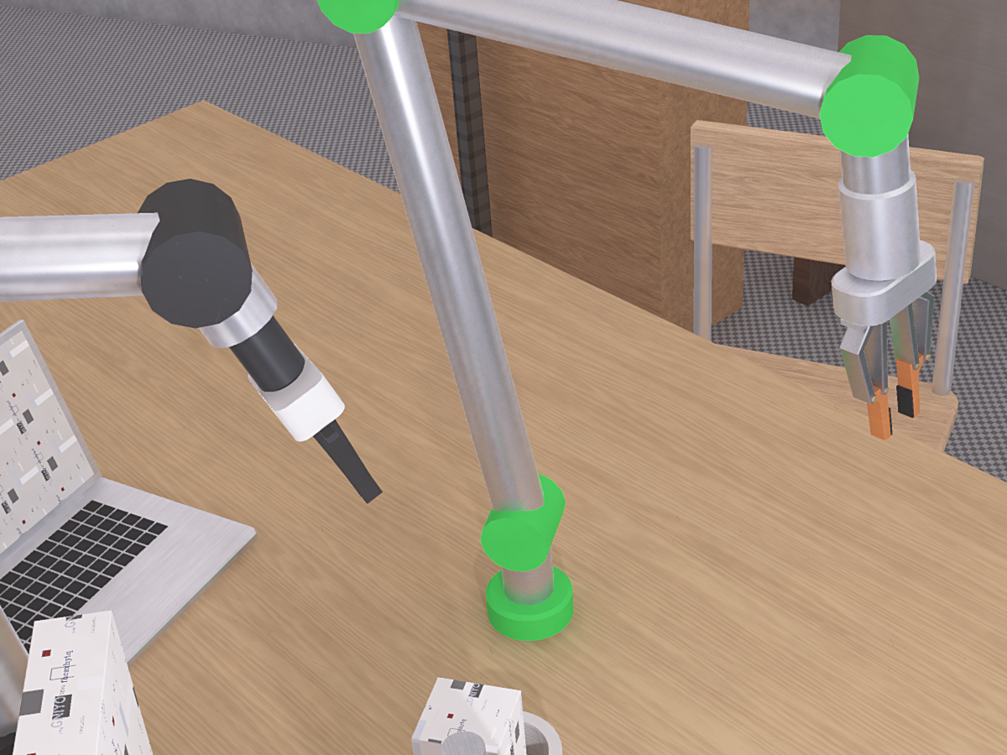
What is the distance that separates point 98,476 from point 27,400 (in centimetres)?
13.5

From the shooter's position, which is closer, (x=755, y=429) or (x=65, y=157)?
(x=755, y=429)

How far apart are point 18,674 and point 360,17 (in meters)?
0.61

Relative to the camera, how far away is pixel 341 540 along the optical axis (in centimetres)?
170.7

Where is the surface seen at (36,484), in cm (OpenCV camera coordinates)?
(-52.0, 11.9, 173.6)

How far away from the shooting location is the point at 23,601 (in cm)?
164.0

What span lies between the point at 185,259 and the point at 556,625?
61.0 cm

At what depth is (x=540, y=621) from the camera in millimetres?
1540

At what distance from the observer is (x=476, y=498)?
5.746ft

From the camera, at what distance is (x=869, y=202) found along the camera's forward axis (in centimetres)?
119.2

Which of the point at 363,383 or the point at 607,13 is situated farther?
the point at 363,383

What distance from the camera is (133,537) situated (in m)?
1.72

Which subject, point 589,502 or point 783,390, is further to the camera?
point 783,390

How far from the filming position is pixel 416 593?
1629 millimetres

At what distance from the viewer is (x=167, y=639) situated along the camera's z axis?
159.7 centimetres

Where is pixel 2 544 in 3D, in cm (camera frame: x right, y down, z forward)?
(-54.6, 18.2, 169.8)

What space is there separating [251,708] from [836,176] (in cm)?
119.9
